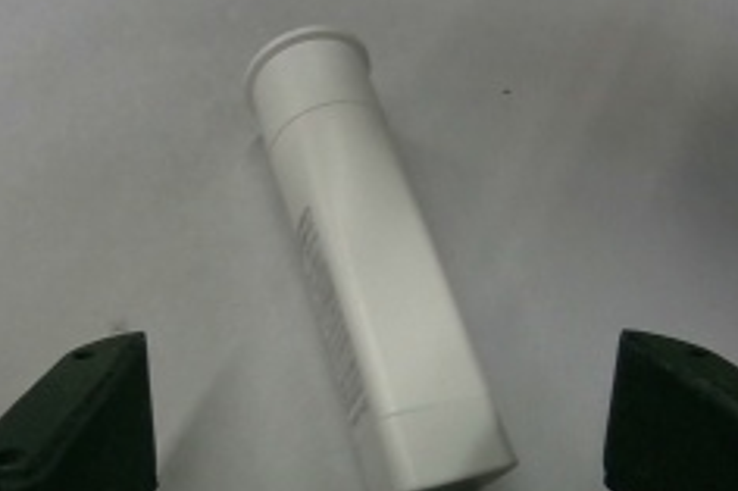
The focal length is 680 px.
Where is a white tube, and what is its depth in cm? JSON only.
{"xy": [426, 433], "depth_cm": 10.2}
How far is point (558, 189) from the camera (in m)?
0.155
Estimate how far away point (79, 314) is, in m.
0.127
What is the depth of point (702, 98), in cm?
17.5
